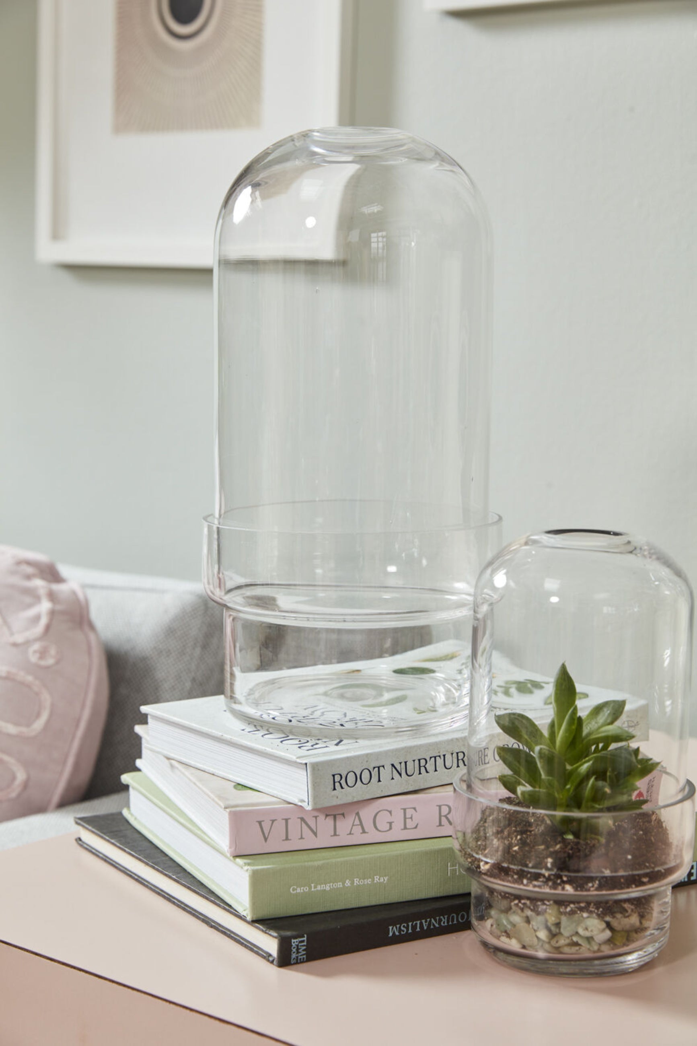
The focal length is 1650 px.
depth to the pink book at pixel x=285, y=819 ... 97.5 cm.
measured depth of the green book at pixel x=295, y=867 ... 96.0 cm.
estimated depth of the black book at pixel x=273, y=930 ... 94.2 cm.
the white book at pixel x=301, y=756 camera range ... 97.3 cm.
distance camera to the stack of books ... 97.6 cm.
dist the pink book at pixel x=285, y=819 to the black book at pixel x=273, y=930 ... 6.6 cm.
